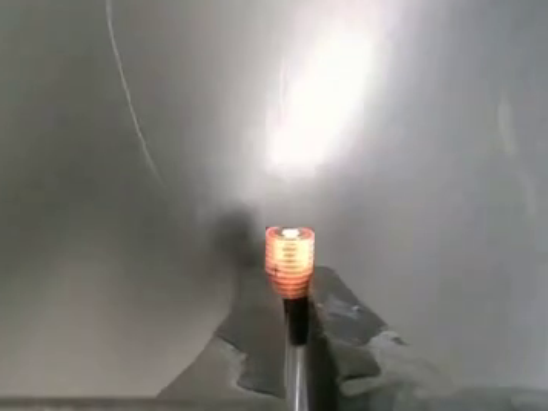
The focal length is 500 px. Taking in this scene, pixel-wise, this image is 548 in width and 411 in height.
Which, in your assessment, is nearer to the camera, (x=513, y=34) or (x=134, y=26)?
(x=134, y=26)

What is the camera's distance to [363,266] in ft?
0.441

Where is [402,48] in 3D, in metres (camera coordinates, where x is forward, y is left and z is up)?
(0.129, -0.032, 0.040)

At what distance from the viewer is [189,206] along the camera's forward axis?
0.399 ft

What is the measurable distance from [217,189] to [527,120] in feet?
0.280

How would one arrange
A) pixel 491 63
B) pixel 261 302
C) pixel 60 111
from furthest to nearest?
1. pixel 491 63
2. pixel 60 111
3. pixel 261 302

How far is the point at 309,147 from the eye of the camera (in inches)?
5.00

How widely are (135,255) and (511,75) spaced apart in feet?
0.355

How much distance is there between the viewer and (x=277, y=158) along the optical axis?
125mm

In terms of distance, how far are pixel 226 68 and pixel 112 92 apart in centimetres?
2.8

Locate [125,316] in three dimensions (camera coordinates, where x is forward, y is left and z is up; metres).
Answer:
(0.122, 0.038, -0.028)

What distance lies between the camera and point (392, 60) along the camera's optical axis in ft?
0.424

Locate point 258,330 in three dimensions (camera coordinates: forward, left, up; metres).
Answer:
(0.077, 0.003, -0.019)

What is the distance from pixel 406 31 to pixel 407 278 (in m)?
0.064

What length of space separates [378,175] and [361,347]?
0.067 meters

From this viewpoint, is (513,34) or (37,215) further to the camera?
(513,34)

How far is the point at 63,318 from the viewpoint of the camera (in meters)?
0.118

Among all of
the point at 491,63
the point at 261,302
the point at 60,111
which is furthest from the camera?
the point at 491,63

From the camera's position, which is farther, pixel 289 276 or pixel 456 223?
pixel 456 223

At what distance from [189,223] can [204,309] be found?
0.075 ft

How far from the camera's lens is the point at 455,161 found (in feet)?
0.448

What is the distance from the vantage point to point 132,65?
0.374 feet

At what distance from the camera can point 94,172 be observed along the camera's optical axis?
11.5 cm
